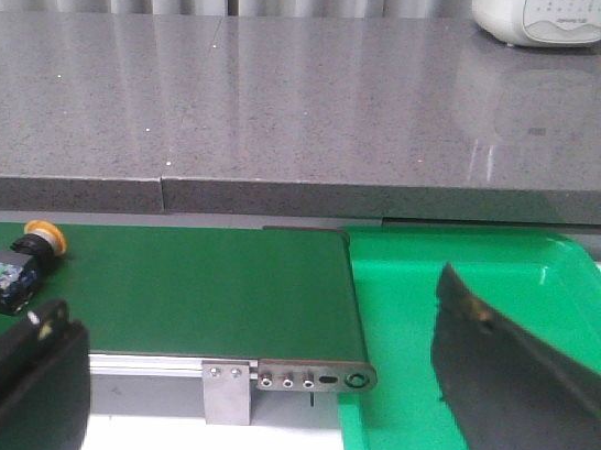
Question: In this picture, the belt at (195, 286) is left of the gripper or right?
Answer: Left, judging by the image.

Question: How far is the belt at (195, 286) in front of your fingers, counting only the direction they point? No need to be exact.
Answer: Approximately 0.28 m.

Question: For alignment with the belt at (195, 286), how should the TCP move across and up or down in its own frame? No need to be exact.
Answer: Shift 0.05 m left and 0.16 m down.

